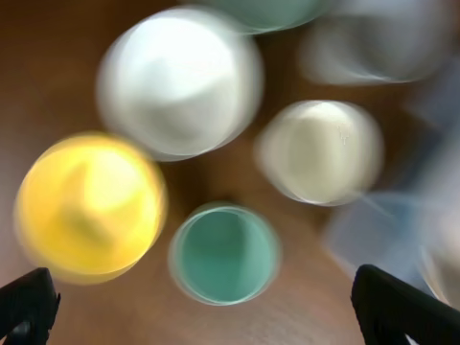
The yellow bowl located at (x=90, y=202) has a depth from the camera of 30.7 cm.
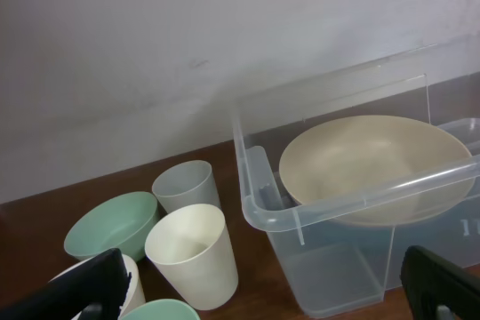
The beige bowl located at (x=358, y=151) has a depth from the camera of 40.1 cm.
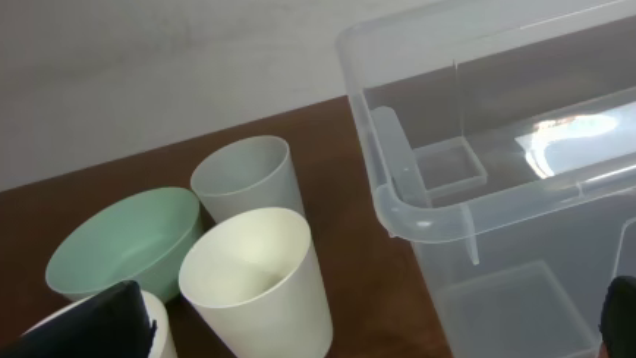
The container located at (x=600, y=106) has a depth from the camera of 45.5 cm.
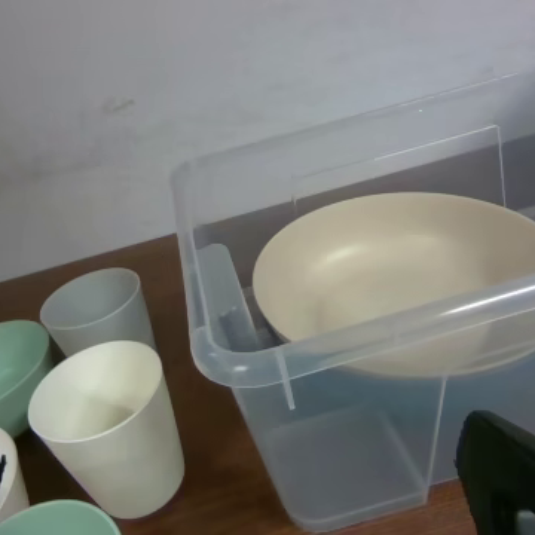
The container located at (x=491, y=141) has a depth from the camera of 43.1 cm.
